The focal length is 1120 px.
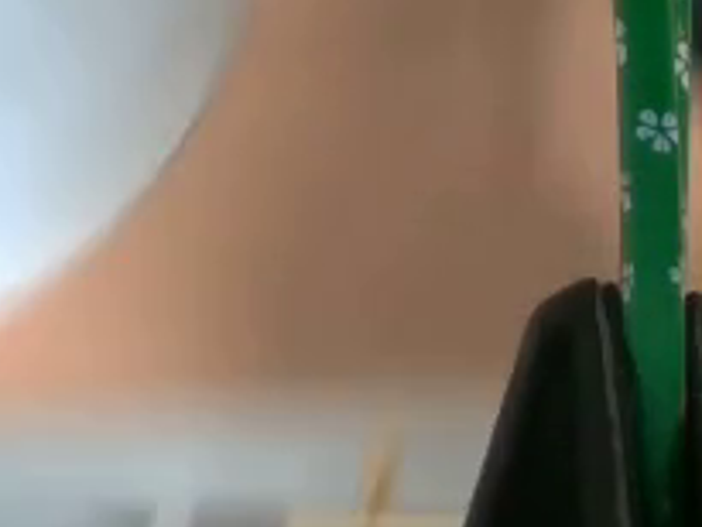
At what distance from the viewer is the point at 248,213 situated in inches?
9.77

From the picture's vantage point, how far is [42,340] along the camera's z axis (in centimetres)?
24.7

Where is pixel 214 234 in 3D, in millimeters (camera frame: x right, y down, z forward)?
(-28, -6, 248)

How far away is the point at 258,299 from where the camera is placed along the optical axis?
24.1cm

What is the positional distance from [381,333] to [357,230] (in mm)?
24

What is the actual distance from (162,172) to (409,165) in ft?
0.171

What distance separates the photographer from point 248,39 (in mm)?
260

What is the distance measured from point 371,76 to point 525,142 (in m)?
0.038

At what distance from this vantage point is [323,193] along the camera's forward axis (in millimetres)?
247

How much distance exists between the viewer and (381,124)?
9.88 inches

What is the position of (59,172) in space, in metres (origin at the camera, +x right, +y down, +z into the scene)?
(-0.053, -0.016, 0.226)

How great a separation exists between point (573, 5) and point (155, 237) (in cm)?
10.6

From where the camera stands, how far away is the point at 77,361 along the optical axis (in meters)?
0.245

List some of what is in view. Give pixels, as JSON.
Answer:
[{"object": "chopstick", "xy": [652, 121]}]

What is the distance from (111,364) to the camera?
24.4 cm
